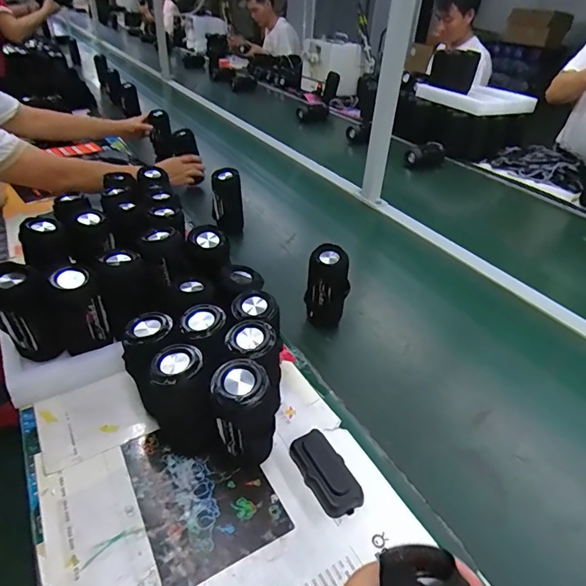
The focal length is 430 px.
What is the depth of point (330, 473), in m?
0.516
